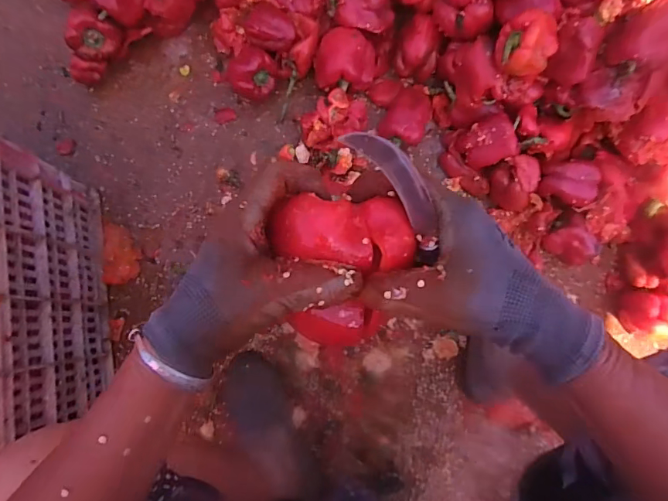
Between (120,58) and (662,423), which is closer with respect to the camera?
(662,423)

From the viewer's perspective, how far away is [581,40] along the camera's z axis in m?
0.639

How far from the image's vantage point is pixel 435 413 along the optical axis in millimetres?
735

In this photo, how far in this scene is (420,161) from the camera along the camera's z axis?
79.6 centimetres

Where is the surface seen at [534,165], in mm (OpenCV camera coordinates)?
(322, -137, 723)

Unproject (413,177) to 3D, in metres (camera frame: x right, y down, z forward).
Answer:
(0.044, -0.041, 0.249)

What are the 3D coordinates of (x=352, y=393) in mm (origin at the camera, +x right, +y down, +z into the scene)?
(30, 238, 730)

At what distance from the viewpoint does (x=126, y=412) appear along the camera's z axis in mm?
249

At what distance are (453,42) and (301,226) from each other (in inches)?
23.81

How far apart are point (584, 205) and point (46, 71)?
968 millimetres

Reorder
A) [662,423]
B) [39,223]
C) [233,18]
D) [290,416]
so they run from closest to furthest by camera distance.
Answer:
[662,423], [39,223], [290,416], [233,18]

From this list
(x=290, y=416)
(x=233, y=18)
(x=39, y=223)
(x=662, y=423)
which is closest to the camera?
(x=662, y=423)

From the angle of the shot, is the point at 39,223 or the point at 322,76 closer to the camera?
the point at 39,223

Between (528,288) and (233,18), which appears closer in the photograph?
(528,288)

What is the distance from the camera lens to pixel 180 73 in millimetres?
794

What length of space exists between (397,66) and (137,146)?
0.488 meters

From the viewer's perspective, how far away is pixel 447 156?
0.770 m

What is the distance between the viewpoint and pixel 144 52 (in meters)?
0.796

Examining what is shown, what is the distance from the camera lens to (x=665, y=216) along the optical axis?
0.736 m

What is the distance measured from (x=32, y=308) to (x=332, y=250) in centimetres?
45.6

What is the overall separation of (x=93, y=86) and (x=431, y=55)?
60.3 cm

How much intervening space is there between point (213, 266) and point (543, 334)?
19.4cm

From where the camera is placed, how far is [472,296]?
9.68 inches
